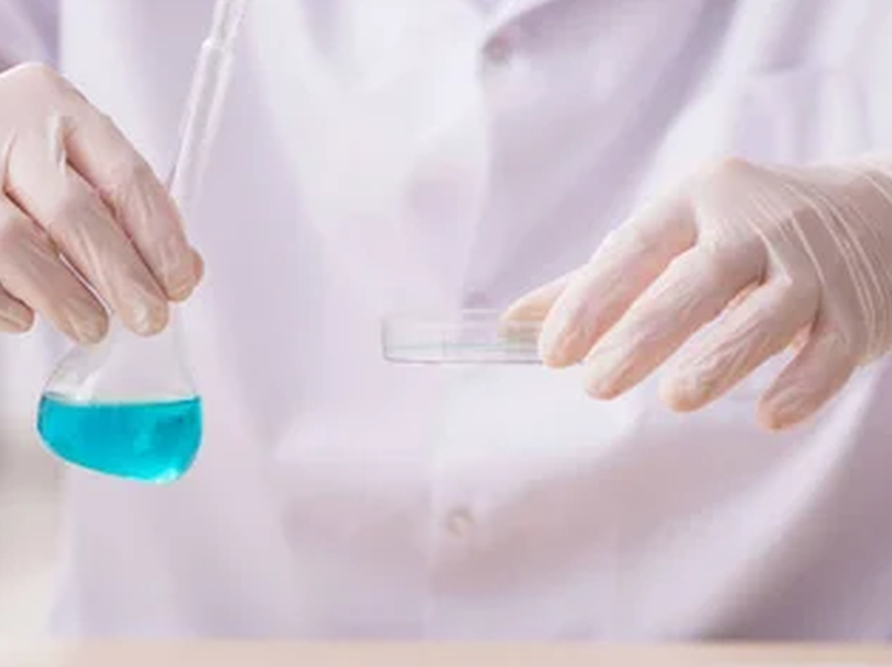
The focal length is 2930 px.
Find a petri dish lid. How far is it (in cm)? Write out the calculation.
Position in the image: (458, 339)
Endpoints: (382, 336), (535, 342)
Apparent size = sqrt((535 - 382)^2 + (342 - 336)^2) = 153 px
Real size: about 6.3 cm
Depth = focal length * real size / apparent size = 2930 * 6.3 / 153 = 120.6 cm
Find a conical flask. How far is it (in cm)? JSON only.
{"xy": [129, 370], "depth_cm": 122.1}
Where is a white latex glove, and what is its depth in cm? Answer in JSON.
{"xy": [762, 285], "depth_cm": 122.1}
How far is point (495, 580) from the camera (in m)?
1.571
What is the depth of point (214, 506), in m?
1.603
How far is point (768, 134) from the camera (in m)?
1.588
